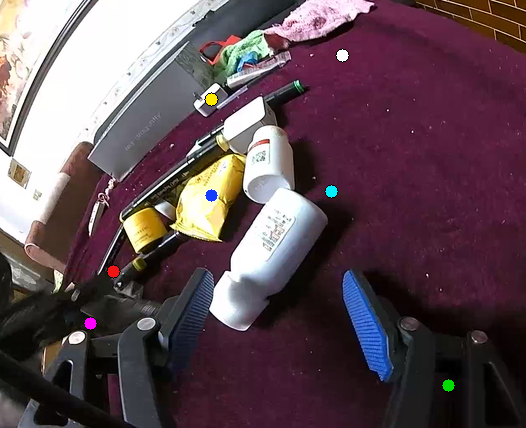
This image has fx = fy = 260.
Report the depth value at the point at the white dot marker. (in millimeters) about 239 millimetres
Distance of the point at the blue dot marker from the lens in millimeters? about 200 millimetres
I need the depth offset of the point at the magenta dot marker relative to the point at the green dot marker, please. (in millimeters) about 104 millimetres
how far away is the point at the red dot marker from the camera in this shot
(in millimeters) about 312 millimetres
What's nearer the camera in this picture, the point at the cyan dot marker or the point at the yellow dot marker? the point at the cyan dot marker
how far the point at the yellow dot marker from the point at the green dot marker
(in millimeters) about 404 millimetres
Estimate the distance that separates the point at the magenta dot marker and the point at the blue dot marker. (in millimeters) about 161 millimetres
